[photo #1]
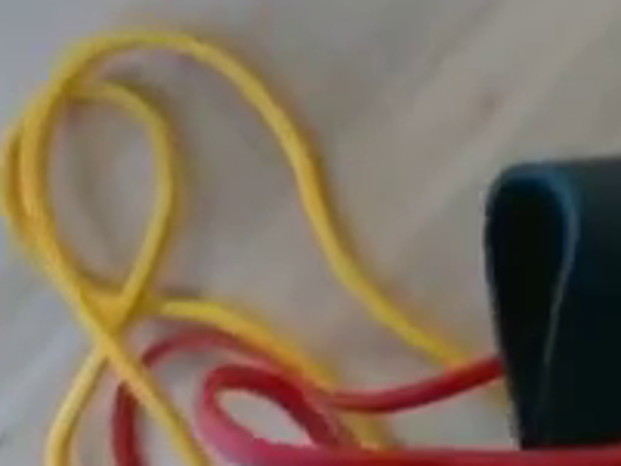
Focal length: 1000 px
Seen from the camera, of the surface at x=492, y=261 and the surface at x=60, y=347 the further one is the surface at x=60, y=347.
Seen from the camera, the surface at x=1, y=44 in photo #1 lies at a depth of 13.6cm.
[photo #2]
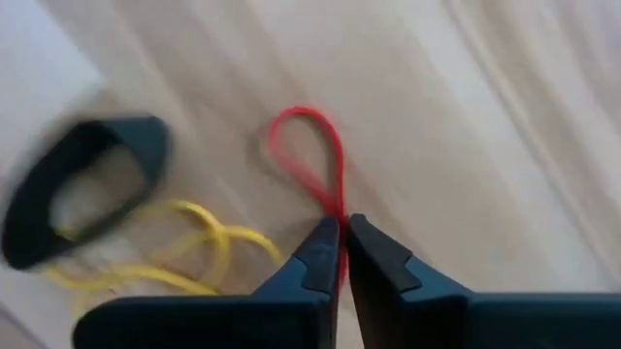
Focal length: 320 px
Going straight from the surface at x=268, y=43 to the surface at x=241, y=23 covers 1.0cm.
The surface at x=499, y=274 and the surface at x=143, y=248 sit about 13.3cm from each other.
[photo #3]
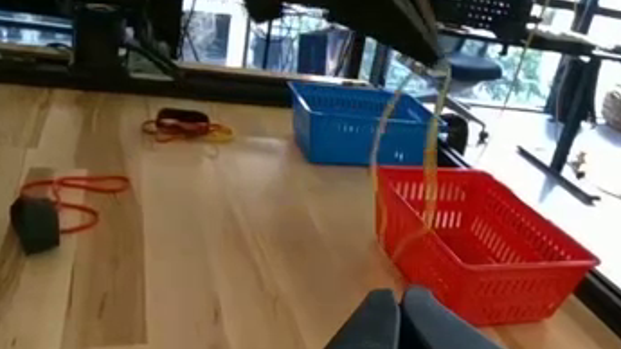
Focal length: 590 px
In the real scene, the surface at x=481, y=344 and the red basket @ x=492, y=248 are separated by 41.5cm, point to point.
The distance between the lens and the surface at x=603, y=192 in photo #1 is 9.0cm.
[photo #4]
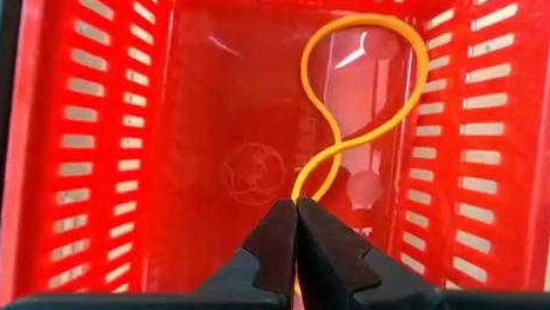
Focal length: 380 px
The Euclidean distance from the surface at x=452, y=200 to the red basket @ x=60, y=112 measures 10.4cm.
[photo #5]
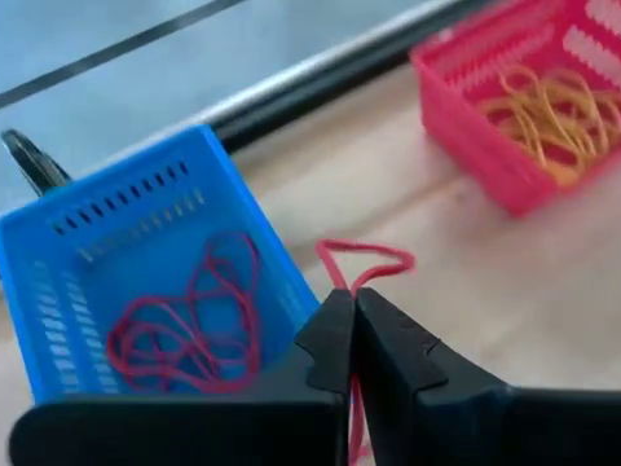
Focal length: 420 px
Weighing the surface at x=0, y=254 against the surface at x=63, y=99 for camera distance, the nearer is the surface at x=0, y=254.
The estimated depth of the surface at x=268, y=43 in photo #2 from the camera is 9.8cm.
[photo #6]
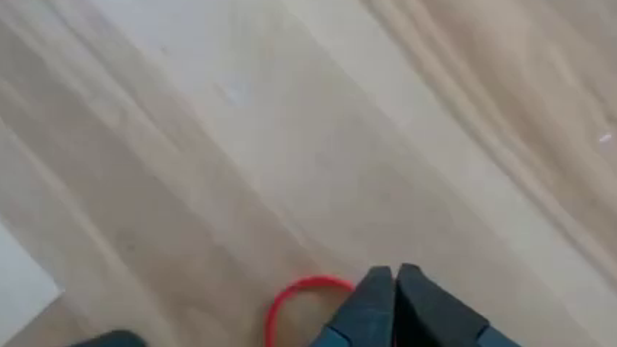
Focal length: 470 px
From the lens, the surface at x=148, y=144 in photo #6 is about 12.1cm away.
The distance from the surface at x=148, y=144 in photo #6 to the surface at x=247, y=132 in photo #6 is 2.5cm.
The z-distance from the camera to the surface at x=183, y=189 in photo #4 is 13.4cm.
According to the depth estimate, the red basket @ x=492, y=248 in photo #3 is 46.9cm from the camera.
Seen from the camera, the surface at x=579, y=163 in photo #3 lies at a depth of 353.4cm.
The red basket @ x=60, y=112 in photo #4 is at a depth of 8.8cm.
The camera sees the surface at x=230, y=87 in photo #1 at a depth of 12.7cm.
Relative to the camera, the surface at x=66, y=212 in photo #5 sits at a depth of 21.1cm.
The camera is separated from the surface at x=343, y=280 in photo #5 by 23.6cm.
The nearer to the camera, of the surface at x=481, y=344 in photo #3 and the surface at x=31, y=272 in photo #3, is the surface at x=481, y=344 in photo #3.
